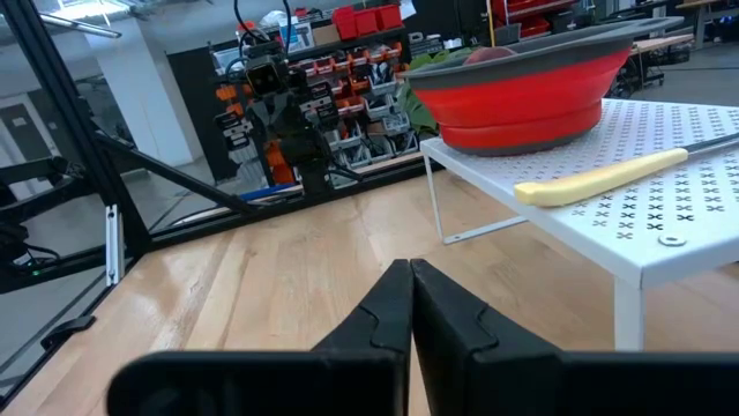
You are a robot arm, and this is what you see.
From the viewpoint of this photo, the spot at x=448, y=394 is 6.8 cm away.
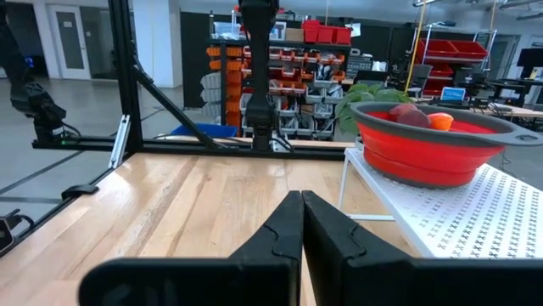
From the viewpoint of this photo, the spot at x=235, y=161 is 76.0 cm away.
